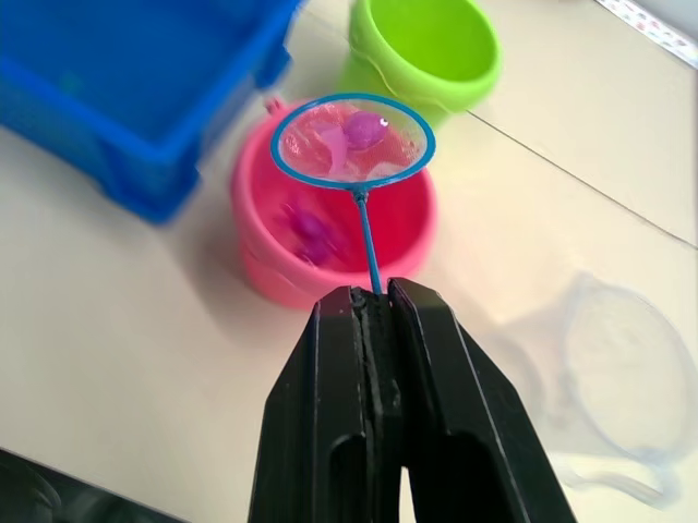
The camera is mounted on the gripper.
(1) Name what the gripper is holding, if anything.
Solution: a small blue-rimmed net
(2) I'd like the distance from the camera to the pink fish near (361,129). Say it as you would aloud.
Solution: Twenty centimetres
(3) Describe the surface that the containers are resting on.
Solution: The containers are on a smooth, cream-coloured tabletop with a visible seam.
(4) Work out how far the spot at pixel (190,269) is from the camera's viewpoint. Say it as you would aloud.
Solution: Twenty-seven centimetres
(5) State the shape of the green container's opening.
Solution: round
